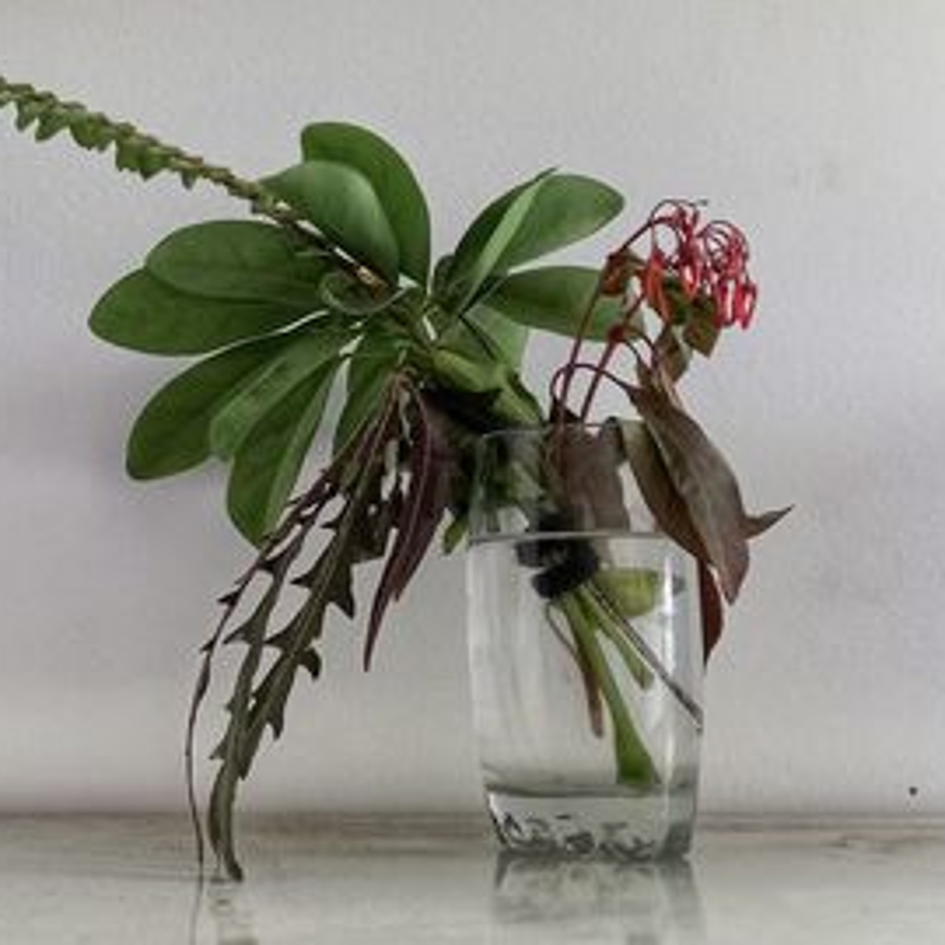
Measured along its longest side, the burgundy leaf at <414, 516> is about 2.7 inches.
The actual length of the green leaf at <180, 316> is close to 2.5 inches.
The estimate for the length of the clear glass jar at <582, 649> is 4.6 inches.
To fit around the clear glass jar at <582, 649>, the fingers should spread 2.5 inches.
